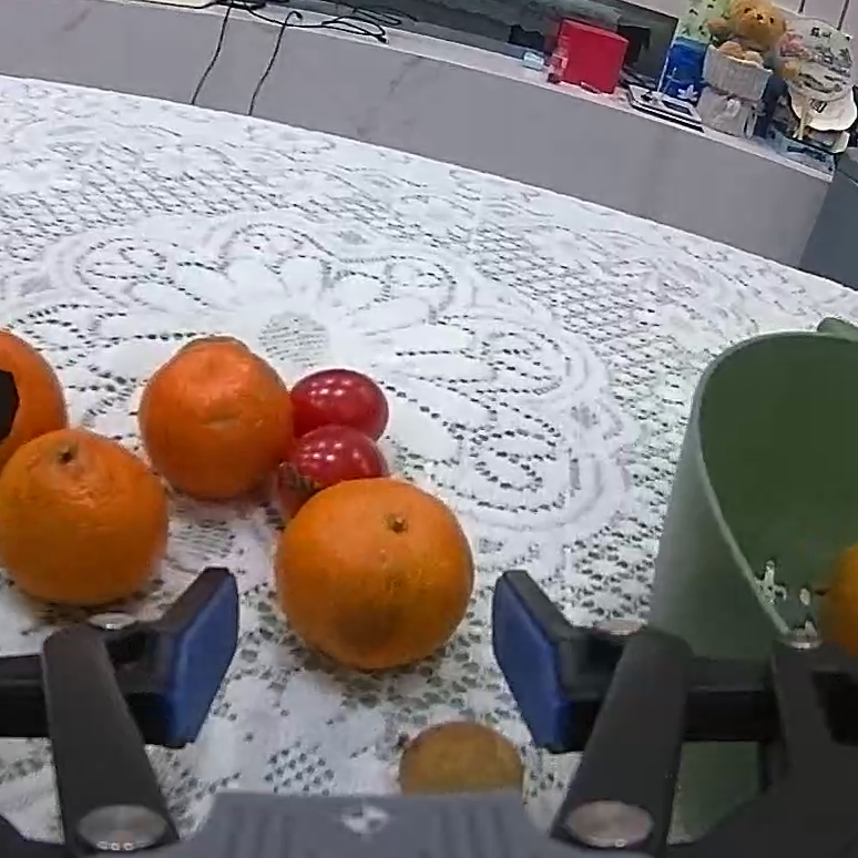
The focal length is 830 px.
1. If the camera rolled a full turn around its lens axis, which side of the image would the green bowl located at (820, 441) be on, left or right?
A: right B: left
A
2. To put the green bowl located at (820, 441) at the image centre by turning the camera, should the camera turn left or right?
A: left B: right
B
